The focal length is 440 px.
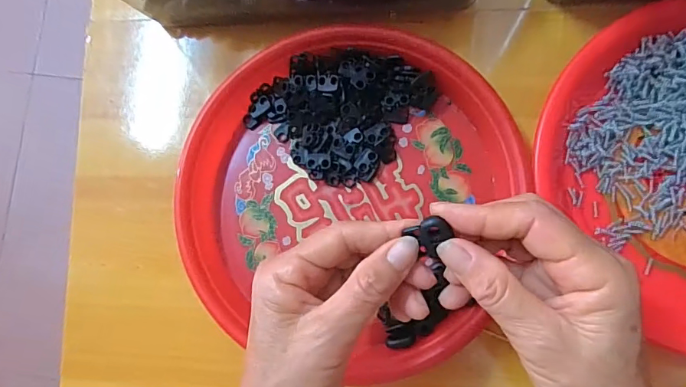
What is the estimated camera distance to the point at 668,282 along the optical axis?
291mm

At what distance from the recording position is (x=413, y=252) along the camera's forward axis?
211mm

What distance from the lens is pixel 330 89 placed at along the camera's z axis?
12.60 inches

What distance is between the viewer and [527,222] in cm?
19.1

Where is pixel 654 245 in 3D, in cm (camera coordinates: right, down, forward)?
(21.2, 3.6, 29.3)

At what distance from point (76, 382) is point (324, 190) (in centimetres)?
25.4

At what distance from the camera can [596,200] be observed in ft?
0.99

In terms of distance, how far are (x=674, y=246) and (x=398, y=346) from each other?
0.654ft

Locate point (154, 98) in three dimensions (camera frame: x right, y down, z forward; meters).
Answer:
(-0.172, -0.086, 0.411)

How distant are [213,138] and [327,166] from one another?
0.289ft

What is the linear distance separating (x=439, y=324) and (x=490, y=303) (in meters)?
0.11

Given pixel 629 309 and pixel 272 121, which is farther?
pixel 272 121

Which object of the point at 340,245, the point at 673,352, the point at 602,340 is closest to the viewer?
the point at 602,340

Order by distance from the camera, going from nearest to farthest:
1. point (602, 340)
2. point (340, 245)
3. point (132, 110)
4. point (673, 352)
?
point (602, 340)
point (340, 245)
point (673, 352)
point (132, 110)

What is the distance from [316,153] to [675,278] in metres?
0.26

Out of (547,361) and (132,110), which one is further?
(132,110)

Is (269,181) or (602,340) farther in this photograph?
(269,181)

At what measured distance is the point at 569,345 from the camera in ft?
0.59

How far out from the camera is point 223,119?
33.2cm

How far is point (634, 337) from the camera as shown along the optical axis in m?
0.17

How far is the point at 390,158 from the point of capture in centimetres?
32.4

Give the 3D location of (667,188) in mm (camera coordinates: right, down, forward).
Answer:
(220, -3, 294)
